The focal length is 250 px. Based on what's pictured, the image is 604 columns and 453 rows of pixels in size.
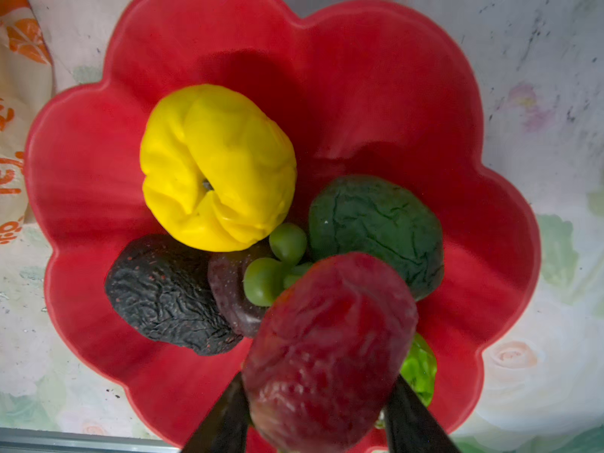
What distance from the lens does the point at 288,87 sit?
0.128 m

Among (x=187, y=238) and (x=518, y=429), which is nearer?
(x=187, y=238)

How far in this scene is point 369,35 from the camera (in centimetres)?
9.9

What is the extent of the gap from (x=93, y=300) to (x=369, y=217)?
17.4 cm

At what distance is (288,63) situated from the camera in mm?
117

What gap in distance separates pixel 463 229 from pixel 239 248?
0.109 metres

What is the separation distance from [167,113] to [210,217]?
1.49 inches

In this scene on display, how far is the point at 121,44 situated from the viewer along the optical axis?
11.0cm

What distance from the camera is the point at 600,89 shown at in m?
0.130

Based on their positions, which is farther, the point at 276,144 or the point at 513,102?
the point at 513,102

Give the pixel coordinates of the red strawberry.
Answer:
(329, 344)

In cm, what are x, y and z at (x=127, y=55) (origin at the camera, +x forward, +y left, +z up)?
(11.2, 7.2, 6.6)

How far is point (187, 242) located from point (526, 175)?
18.7cm

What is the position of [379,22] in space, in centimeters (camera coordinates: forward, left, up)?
(9.5, -2.9, 7.0)

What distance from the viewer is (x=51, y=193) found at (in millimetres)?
136

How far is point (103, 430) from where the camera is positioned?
260mm

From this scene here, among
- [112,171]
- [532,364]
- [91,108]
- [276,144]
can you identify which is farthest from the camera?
[532,364]

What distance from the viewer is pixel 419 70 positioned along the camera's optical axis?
0.332 feet
